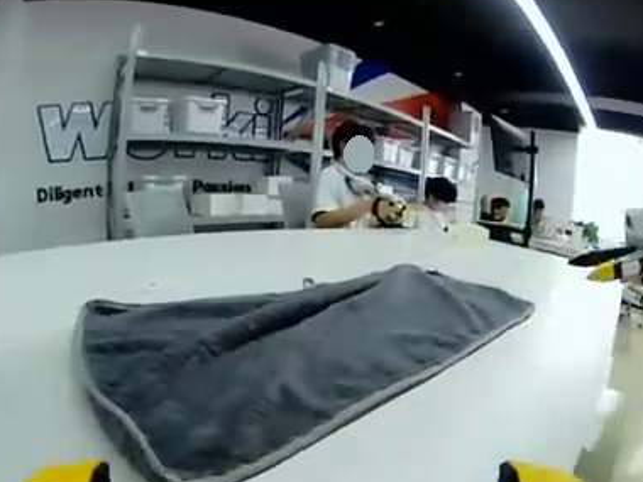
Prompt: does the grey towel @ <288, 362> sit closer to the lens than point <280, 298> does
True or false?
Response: True

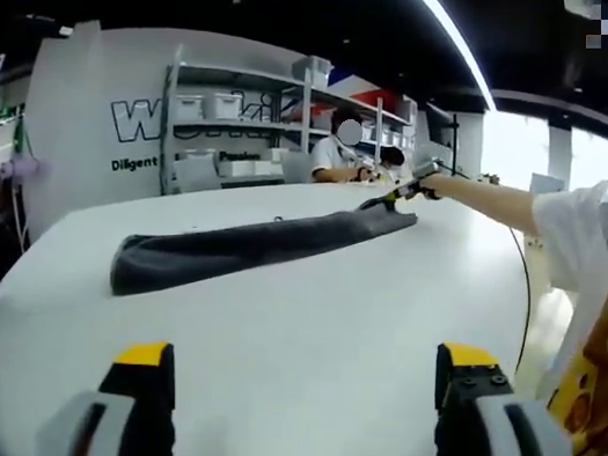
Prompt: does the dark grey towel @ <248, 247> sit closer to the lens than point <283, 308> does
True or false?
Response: False

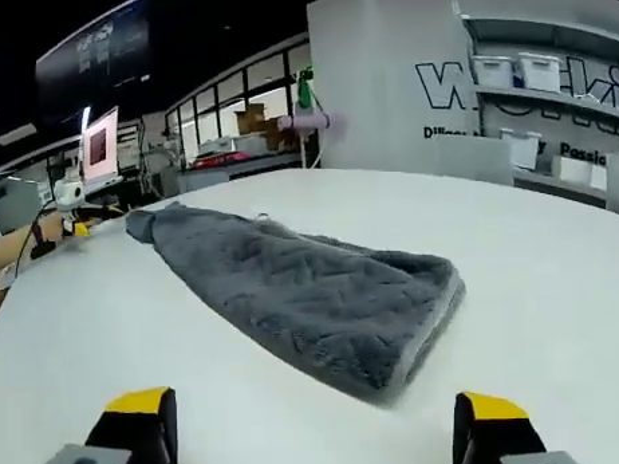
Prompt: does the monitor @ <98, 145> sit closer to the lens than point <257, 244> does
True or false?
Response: False

